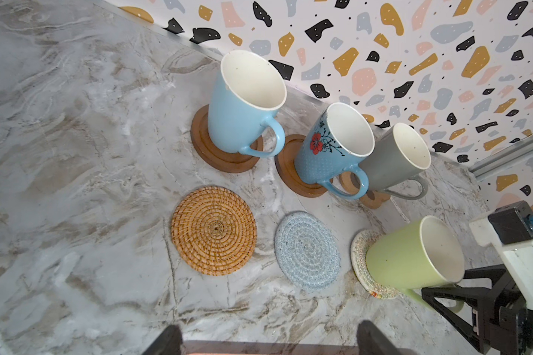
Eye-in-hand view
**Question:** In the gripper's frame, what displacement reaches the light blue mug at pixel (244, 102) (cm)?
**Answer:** Left 2.2cm, up 5.0cm, forward 22.2cm

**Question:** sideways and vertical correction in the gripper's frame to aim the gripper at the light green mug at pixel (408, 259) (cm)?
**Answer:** Right 18.4cm, down 12.6cm

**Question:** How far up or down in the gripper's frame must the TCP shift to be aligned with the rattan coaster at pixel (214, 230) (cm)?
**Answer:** Down 8.6cm

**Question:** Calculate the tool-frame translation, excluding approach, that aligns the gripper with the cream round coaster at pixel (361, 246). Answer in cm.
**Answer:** Right 15.3cm, down 16.0cm

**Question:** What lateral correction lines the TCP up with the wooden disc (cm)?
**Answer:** Left 7.6cm

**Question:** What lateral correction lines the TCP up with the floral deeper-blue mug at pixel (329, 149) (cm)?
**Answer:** Right 8.3cm

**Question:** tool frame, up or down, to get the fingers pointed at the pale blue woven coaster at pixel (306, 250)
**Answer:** Down

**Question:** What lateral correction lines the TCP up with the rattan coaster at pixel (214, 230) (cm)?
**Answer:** Left 6.3cm

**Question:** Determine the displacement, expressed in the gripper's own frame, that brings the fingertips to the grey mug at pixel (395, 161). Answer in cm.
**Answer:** Right 20.1cm, down 4.2cm, forward 30.4cm

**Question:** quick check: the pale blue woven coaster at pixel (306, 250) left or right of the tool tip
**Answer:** Right

